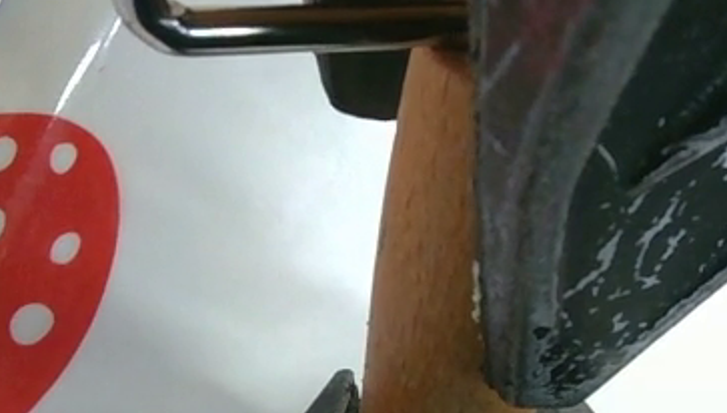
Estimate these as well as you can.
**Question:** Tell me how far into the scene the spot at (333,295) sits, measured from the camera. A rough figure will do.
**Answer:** 18 cm

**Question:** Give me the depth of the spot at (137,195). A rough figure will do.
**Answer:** 17 cm

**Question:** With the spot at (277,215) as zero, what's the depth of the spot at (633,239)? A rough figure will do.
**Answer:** -11 cm

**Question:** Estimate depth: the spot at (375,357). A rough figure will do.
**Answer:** 11 cm

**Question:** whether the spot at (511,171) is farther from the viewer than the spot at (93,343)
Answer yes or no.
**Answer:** no

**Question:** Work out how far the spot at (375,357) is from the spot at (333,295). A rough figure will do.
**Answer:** 7 cm

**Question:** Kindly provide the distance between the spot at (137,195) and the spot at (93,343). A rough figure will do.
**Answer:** 3 cm

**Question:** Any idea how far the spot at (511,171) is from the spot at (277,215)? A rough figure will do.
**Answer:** 12 cm

